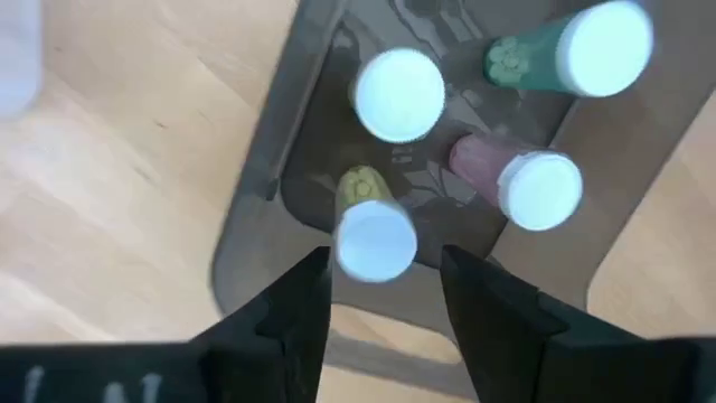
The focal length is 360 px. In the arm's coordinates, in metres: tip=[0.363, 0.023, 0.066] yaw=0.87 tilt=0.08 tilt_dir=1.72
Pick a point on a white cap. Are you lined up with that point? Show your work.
White cap: pixel (375, 240)
Going straight down, the gripper lands at: (391, 261)
Offset right in the image ≈ -0.005 m
Offset up in the image ≈ 0.006 m
Image right, in the arm's axes = (cos(yaw), sin(yaw)) = (cos(0.87), sin(0.87)) = (0.645, 0.764)
Image up, in the arm's axes = (-sin(yaw), cos(yaw)) = (-0.764, 0.645)
Move = offset right × image right + offset up × image up = -0.005 × (0.645, 0.764) + 0.006 × (-0.764, 0.645) = (-0.008, 0.000) m
Target = tip + move = (0.363, 0.023) + (-0.008, 0.000) = (0.355, 0.023) m
Distance to move = √((-0.008)² + 0.000²) = 0.008 m
Lined up (within 0.02 m)? 0.008 < 0.02, so yes
